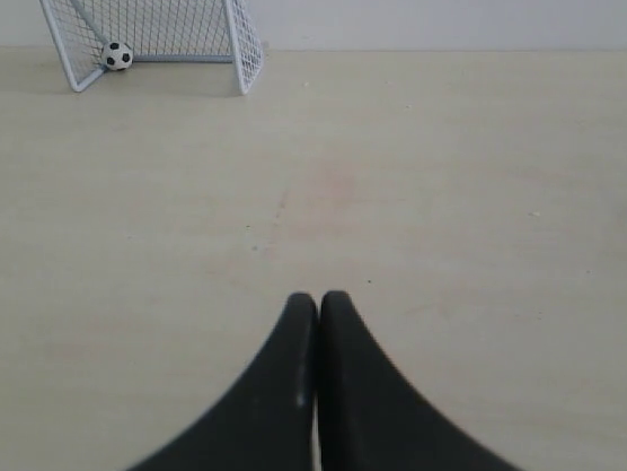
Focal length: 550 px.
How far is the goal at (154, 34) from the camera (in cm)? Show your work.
Real size ≈ 21.3 cm
Edges: (53, 39), (254, 31)
Size in the image = sqrt((254 - 53)^2 + (39 - 31)^2) = 201 px
Distance = focal length * real size / size in the image = 550 * 21.3 / 201 = 58.3 cm
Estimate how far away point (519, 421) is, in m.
0.28
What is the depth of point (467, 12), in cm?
62.6
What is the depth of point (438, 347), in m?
0.32
